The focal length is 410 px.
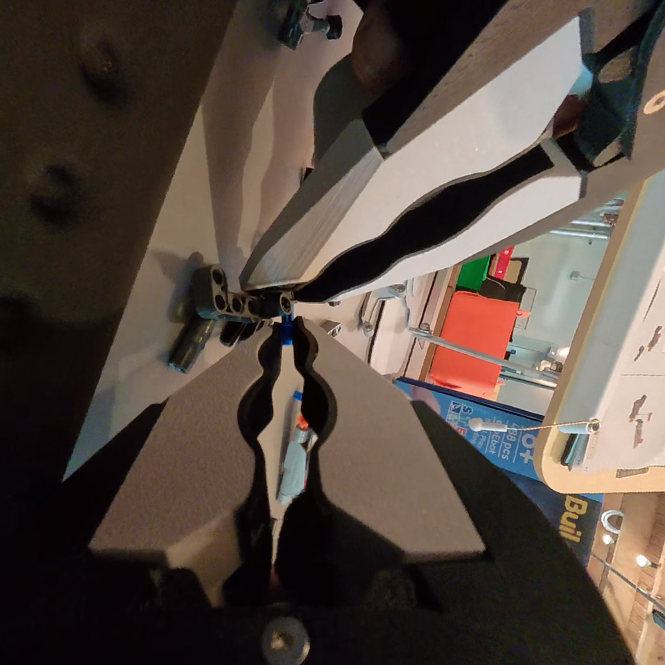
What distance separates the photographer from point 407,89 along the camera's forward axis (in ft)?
0.309

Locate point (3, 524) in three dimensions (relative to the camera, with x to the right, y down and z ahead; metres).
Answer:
(-0.058, 0.034, 0.063)

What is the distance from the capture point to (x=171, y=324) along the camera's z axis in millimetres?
122

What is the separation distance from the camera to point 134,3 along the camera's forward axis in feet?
0.223

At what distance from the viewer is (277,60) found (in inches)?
5.63

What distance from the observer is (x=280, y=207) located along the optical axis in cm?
16.6

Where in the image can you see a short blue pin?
[286, 331]

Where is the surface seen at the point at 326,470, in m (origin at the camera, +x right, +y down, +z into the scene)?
(-0.002, 0.026, 0.076)

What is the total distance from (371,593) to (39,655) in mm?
42

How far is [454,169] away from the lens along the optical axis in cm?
10.8

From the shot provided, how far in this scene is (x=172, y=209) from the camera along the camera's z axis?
0.113 meters

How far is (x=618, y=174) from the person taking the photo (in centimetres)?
13.6

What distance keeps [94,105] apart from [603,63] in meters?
0.100

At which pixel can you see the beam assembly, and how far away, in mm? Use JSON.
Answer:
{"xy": [223, 299], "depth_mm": 127}
